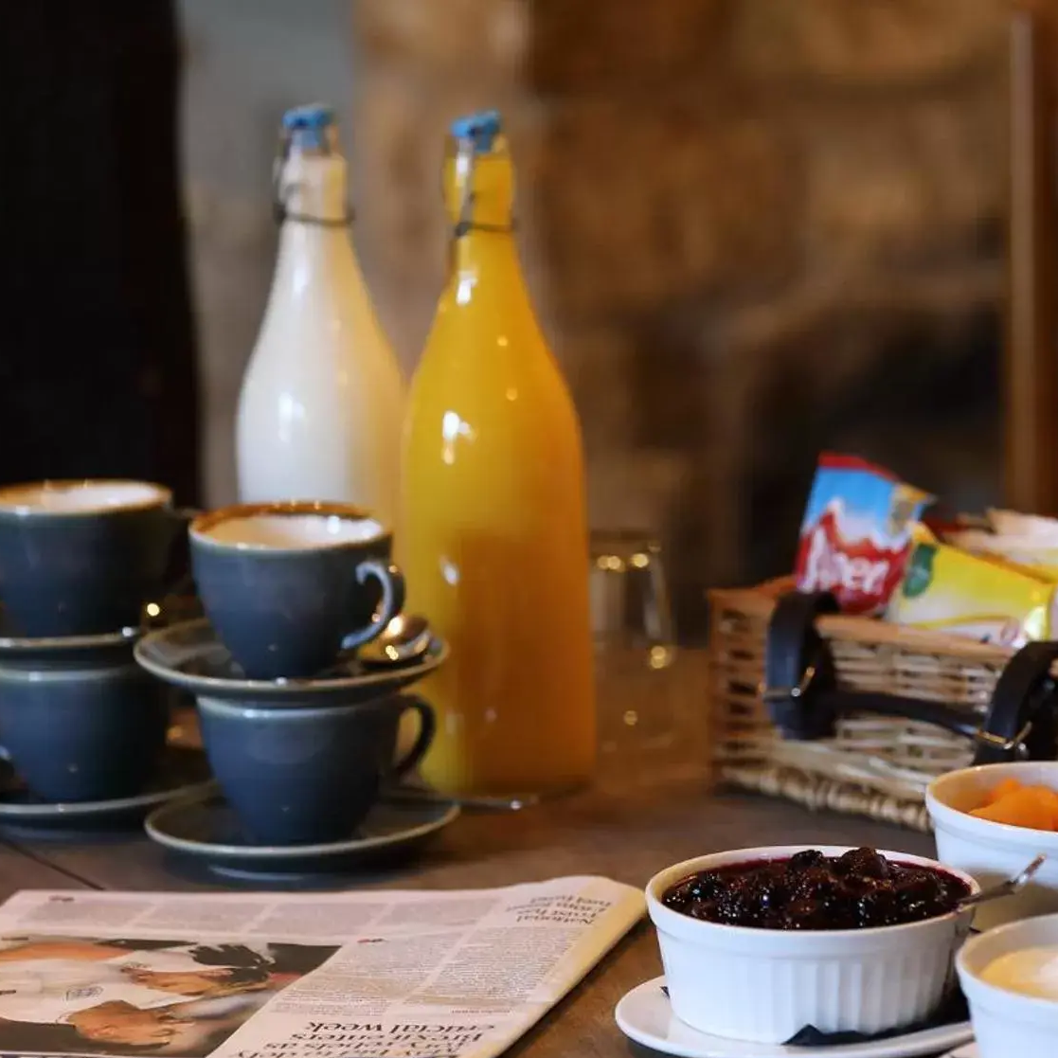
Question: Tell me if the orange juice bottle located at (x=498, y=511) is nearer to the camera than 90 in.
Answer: yes

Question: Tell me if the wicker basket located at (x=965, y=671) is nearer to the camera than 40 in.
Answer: no

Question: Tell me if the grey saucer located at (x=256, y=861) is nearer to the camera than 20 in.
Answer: no

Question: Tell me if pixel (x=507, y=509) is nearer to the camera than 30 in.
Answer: no

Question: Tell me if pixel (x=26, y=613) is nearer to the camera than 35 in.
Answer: no

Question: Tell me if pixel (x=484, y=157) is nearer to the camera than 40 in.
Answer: no

